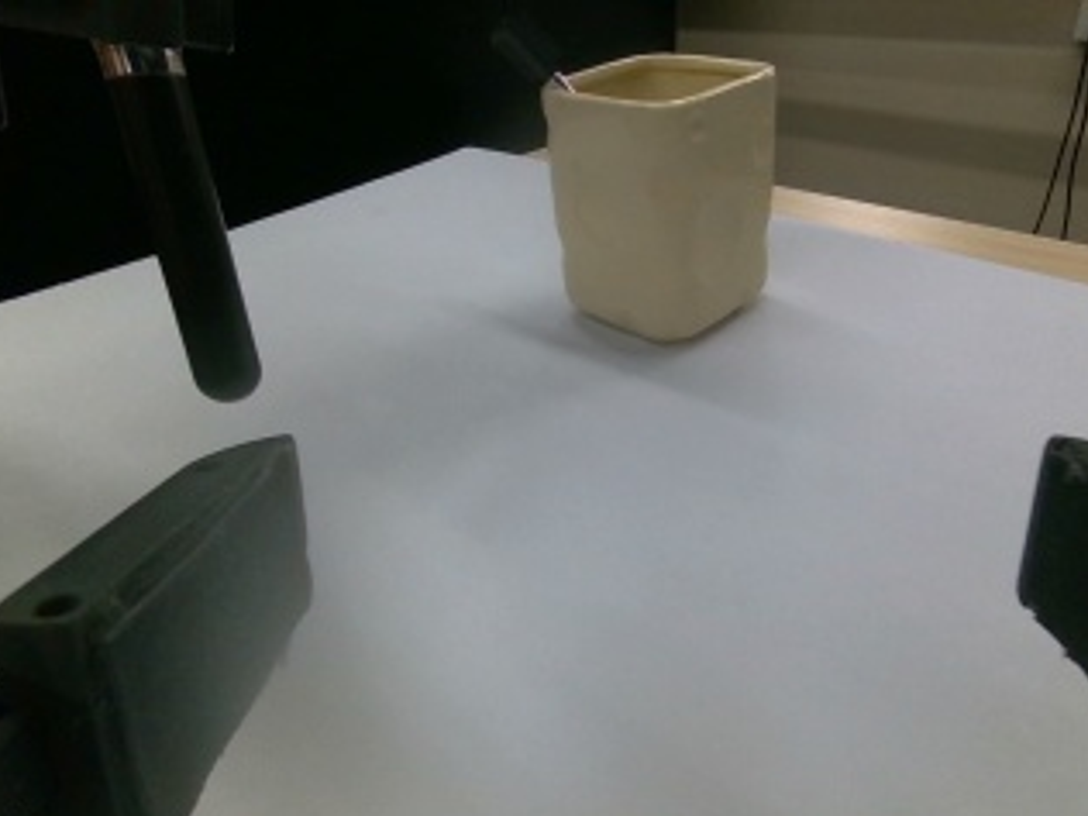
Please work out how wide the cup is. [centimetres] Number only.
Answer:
9.6
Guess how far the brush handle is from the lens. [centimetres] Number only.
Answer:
17.2
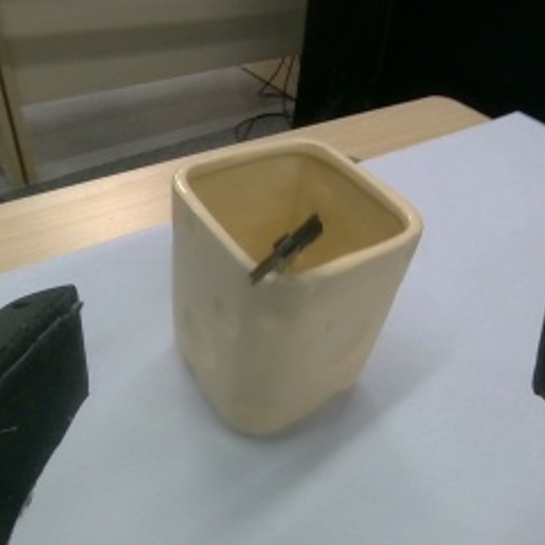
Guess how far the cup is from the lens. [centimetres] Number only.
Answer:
15.9
